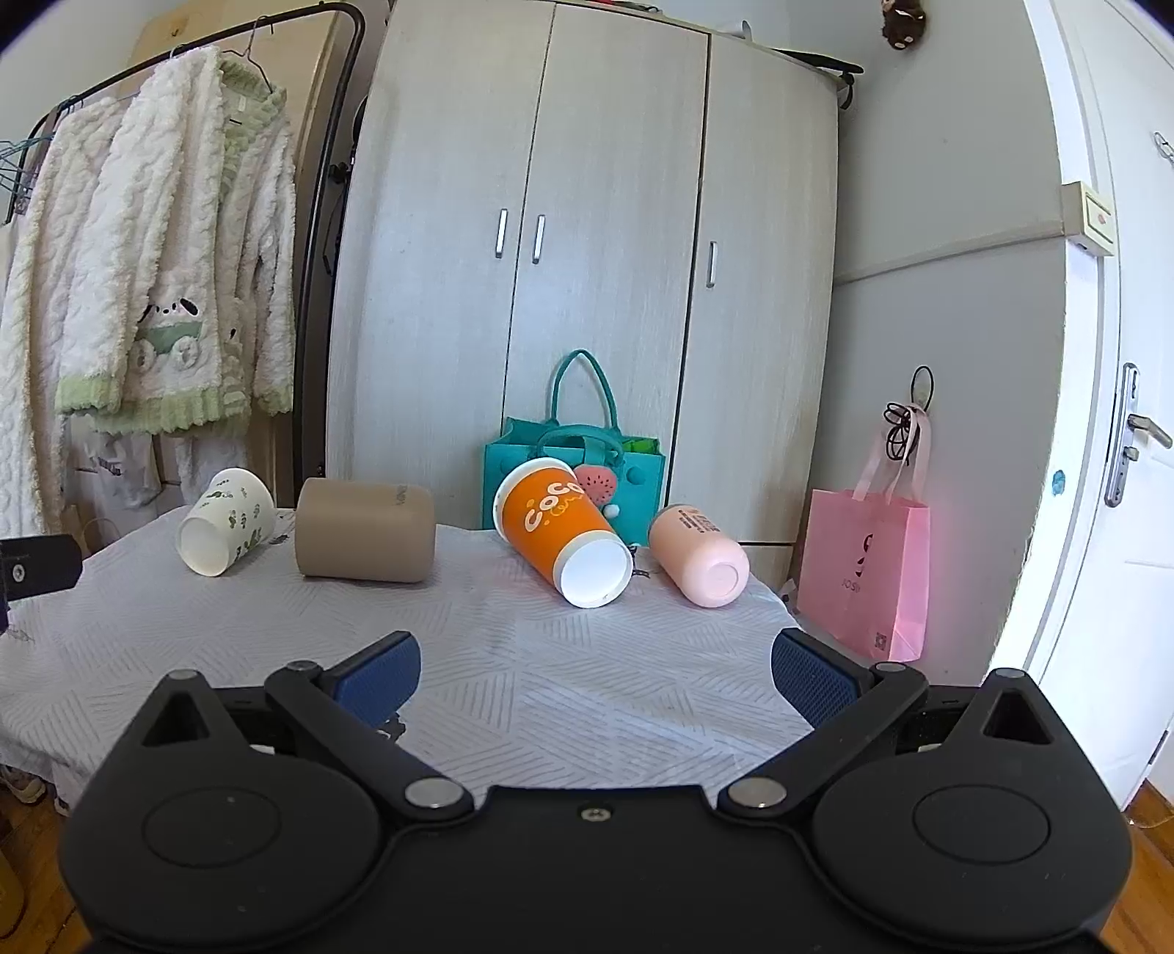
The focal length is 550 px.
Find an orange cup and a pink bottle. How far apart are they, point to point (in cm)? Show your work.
Orange cup: pixel (544, 514), depth ≈ 43.2 cm
Pink bottle: pixel (703, 561), depth ≈ 41.9 cm
Gap in the image plane ≈ 13.0 cm
Depth gap = 43.2 − 41.9 = 1.3 cm
Total distance = √(gap in the image plane² + depth gap²) = √(13.0² + 1.3²) = 13.1 cm
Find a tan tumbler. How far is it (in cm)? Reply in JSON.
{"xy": [352, 531], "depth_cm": 36.5}
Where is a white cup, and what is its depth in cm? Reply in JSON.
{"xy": [234, 518], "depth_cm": 36.5}
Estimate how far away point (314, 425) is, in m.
1.187
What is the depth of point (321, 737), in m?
0.063
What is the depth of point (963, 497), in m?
0.726
